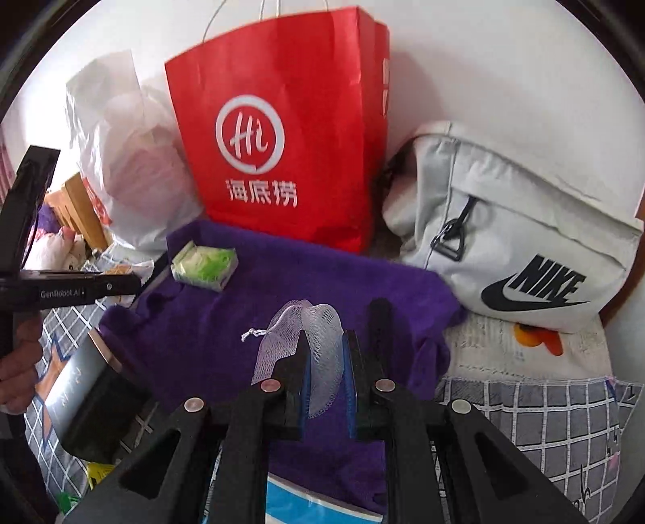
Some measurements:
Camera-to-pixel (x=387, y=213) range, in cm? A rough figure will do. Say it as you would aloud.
twenty-five centimetres
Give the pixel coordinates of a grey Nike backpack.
(x=516, y=242)
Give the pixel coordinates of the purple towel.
(x=282, y=282)
